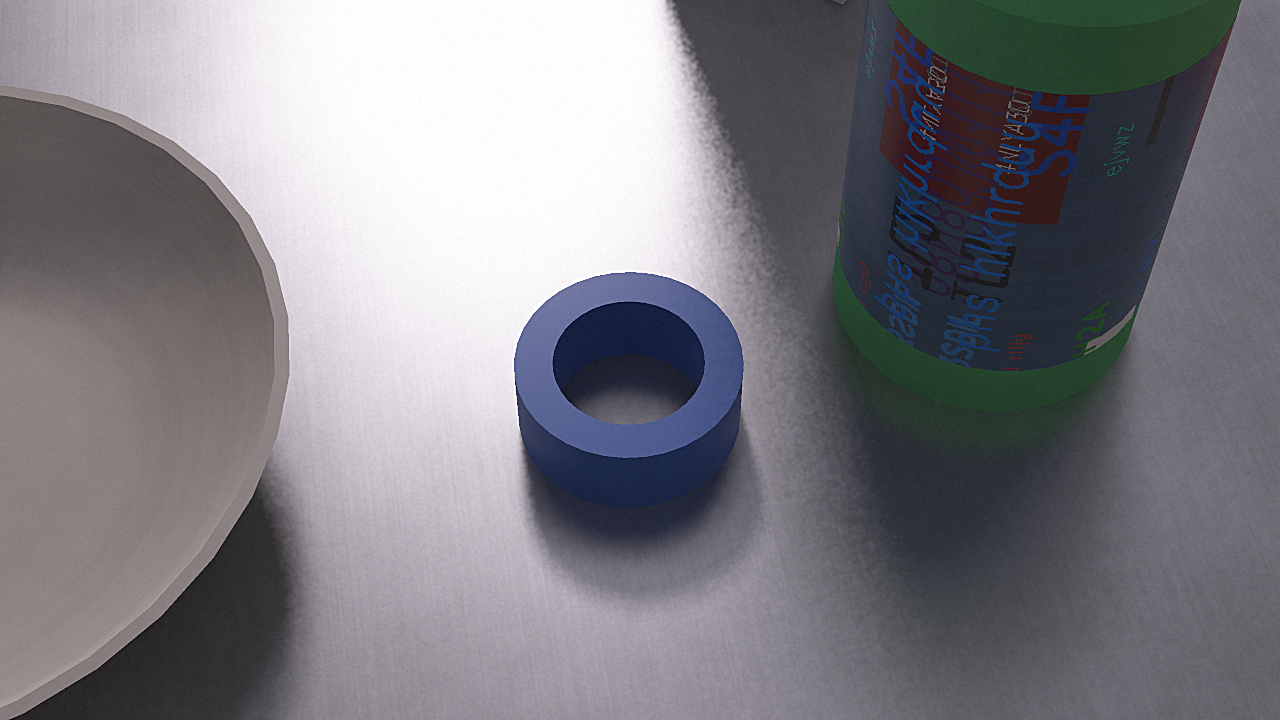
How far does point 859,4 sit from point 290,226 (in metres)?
0.16

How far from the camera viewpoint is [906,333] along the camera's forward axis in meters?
0.41

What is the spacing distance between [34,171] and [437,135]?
9.4 centimetres

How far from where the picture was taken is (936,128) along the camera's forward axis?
1.184 feet

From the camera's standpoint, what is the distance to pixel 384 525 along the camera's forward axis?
0.41m

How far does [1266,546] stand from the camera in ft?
1.31

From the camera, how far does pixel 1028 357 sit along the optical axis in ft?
1.33

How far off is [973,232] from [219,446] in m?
0.16

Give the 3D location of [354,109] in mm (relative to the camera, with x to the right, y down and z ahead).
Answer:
(-70, -61, 475)

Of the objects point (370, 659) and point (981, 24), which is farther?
point (370, 659)

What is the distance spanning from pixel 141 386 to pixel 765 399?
0.14 metres

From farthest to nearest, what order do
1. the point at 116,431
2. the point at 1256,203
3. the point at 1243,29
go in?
the point at 1243,29 → the point at 1256,203 → the point at 116,431

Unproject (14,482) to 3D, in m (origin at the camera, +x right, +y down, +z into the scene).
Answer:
(-0.131, 0.026, 0.406)

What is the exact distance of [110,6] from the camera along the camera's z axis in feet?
1.63

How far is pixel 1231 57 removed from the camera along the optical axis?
48.4 centimetres

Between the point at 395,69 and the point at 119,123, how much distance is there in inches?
3.15

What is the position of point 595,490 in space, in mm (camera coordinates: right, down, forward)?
(-9, 27, 404)

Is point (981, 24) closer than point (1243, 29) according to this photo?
Yes

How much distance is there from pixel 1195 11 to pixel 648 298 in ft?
0.44

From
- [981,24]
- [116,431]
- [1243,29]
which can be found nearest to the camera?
[981,24]

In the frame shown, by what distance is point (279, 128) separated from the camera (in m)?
0.47

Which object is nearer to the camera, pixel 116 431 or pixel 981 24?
pixel 981 24

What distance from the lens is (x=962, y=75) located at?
34.7cm
